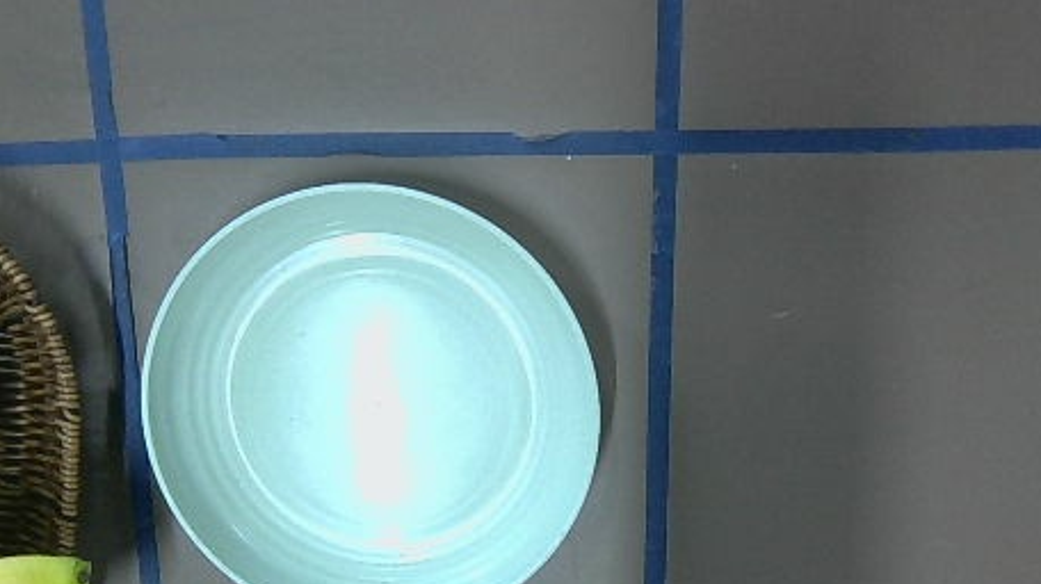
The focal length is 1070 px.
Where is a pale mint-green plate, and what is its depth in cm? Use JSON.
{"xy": [373, 400], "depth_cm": 47.1}
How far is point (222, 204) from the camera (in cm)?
46.2
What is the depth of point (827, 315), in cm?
45.8
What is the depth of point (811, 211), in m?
0.448
